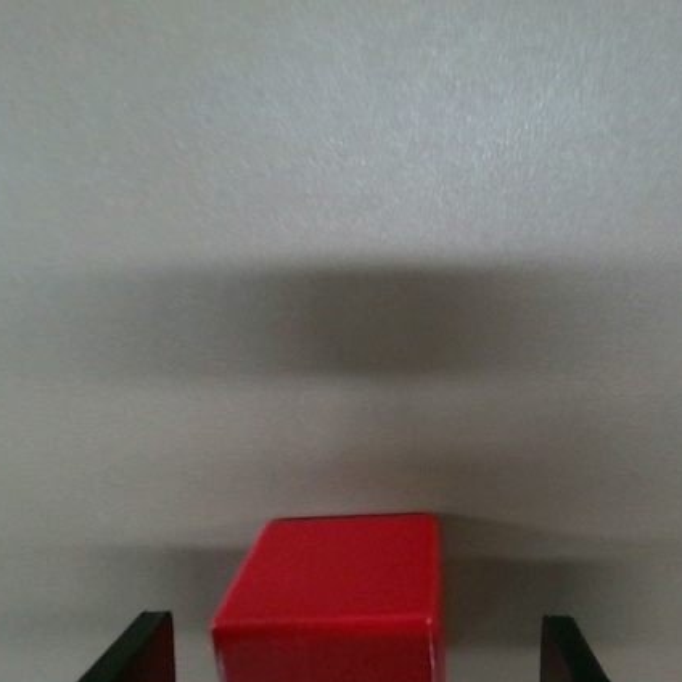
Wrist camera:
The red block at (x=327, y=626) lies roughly 0.037 m from the fingertips.
